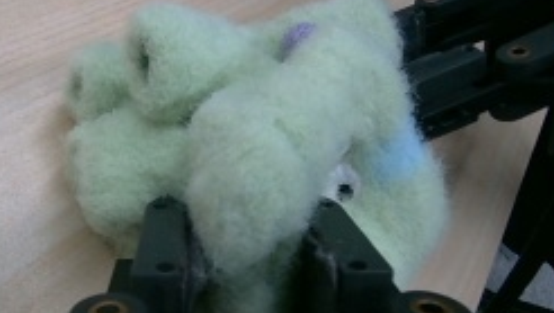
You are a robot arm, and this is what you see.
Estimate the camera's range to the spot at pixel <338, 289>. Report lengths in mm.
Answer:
Around 70 millimeters.
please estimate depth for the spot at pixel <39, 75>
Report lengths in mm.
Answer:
Around 120 millimeters.
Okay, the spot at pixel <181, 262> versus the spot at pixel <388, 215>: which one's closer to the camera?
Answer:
The spot at pixel <181, 262>.
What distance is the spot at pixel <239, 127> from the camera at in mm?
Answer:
Around 79 millimeters.
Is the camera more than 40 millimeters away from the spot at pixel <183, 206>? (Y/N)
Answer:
Y.
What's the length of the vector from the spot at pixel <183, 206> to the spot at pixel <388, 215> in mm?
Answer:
Around 42 millimeters.
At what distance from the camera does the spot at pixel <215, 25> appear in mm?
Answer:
Around 98 millimeters.
